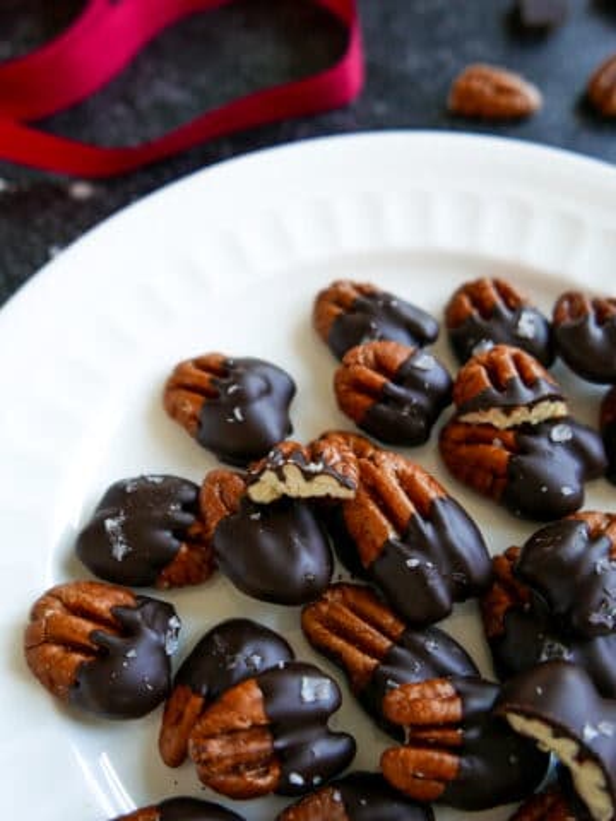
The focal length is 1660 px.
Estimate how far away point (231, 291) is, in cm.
31.3
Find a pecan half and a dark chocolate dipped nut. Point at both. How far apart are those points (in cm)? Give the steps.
Pecan half: pixel (457, 746), depth ≈ 25.0 cm
Dark chocolate dipped nut: pixel (409, 539), depth ≈ 26.8 cm
Offset in the image plane ≈ 3.0 cm
Depth offset = 26.8 - 25.0 = 1.8 cm
Straight-line distance = sqrt(offset in the image plane^2 + depth offset^2) = sqrt(3.0^2 + 1.8^2) = 3.5 cm
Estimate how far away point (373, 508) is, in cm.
27.0
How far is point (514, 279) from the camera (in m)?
0.32
